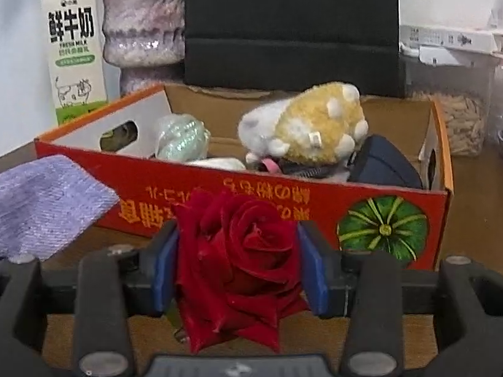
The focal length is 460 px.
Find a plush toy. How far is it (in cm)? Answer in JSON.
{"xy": [315, 126], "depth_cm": 33.4}
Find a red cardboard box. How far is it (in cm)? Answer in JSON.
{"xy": [148, 185], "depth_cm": 33.0}
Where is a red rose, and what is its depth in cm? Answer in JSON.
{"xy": [237, 252], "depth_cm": 12.5}
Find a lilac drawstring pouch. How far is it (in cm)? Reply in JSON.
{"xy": [35, 207], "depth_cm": 22.1}
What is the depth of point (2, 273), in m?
0.081
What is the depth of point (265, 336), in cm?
12.5
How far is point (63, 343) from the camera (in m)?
0.231
